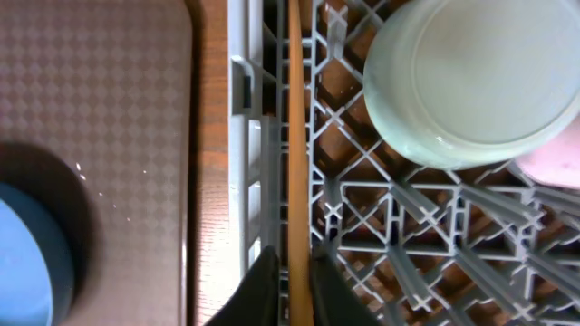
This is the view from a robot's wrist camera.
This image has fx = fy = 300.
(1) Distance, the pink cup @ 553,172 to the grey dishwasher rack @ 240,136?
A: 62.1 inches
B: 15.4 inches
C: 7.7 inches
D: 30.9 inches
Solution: C: 7.7 inches
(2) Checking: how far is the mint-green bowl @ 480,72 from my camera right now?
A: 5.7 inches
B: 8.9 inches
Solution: A: 5.7 inches
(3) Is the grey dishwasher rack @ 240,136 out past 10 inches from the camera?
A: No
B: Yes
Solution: A: No
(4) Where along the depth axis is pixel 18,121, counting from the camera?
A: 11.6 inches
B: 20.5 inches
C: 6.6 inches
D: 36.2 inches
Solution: A: 11.6 inches
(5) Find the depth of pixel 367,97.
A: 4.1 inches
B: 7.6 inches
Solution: B: 7.6 inches
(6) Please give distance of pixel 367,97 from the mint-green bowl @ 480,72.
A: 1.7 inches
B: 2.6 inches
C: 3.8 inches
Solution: B: 2.6 inches
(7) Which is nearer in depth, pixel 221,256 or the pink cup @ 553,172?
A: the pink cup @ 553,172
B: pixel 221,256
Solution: A: the pink cup @ 553,172
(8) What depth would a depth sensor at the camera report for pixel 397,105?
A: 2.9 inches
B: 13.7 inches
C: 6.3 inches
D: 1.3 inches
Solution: C: 6.3 inches
